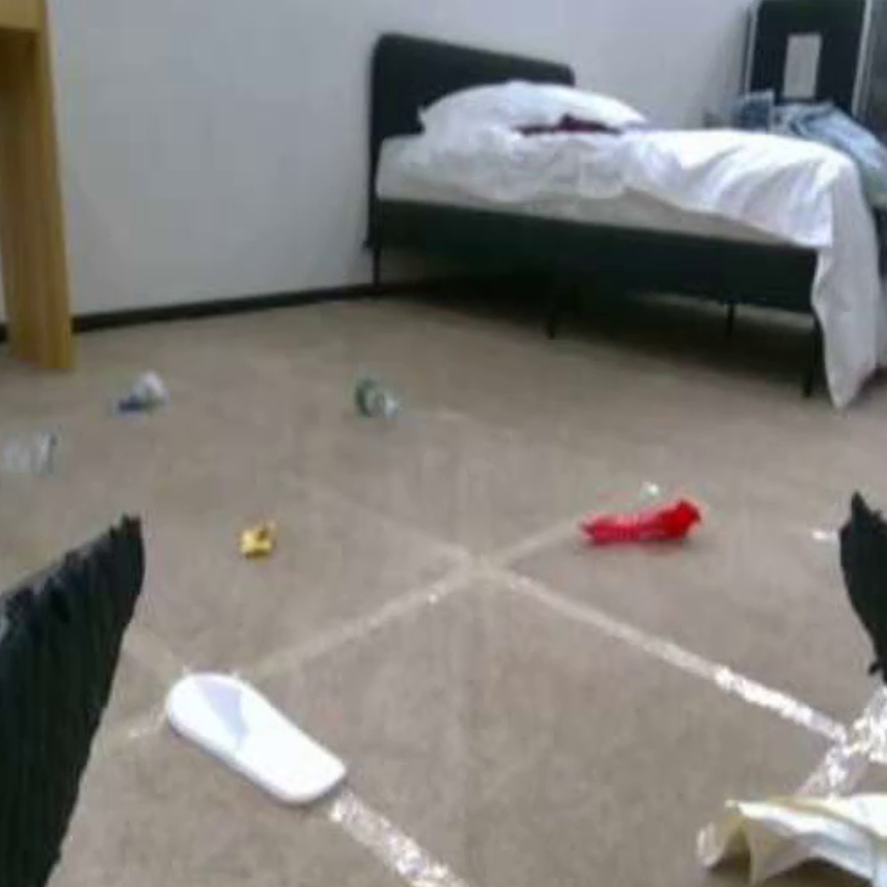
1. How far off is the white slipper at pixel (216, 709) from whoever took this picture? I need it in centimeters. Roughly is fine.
105 cm
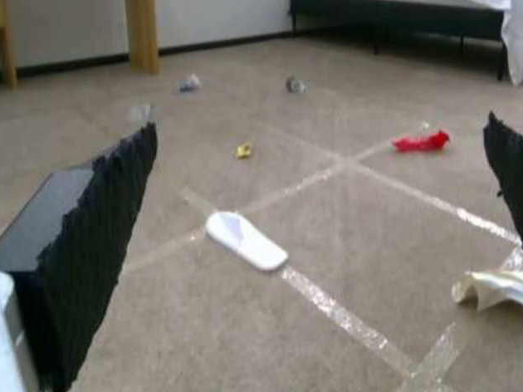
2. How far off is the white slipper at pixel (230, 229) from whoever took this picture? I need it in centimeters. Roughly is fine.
109 cm
